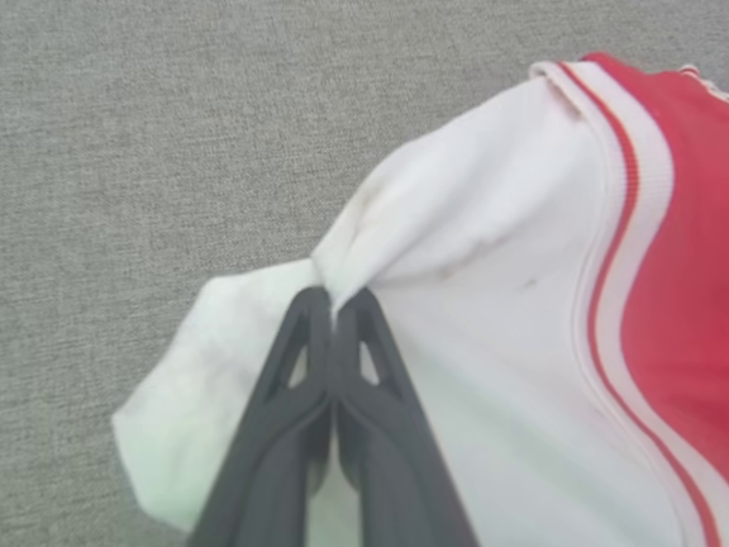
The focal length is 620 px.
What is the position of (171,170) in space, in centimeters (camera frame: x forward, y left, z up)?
(19.0, 6.0, 3.2)

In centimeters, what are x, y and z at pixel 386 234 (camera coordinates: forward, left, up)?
(11.1, -0.4, 0.7)

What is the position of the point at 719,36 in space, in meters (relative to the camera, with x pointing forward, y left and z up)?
(0.242, -0.140, 0.094)

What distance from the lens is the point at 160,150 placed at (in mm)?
193

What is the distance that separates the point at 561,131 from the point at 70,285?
0.134m

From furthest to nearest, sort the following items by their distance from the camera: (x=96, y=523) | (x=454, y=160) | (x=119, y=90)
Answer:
(x=119, y=90), (x=96, y=523), (x=454, y=160)

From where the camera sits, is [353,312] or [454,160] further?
[454,160]

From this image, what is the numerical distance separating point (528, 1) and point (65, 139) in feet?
0.580

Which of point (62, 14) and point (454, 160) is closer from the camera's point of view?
point (454, 160)

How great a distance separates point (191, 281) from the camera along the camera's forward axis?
17.5 centimetres

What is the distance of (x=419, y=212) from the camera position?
115 millimetres

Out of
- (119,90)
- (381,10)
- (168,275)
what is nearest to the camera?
(168,275)

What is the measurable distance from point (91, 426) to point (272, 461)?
105mm

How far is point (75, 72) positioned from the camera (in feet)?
0.670

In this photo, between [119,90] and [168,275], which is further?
[119,90]

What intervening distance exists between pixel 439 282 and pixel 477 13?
0.152 meters

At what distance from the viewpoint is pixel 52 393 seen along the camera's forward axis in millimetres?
159

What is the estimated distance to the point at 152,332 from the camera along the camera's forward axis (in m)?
0.168

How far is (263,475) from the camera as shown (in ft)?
0.228

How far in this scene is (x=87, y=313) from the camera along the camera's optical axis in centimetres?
16.8

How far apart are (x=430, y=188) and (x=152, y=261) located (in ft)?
0.309

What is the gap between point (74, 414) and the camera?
0.516ft

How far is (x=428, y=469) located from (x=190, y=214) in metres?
0.134
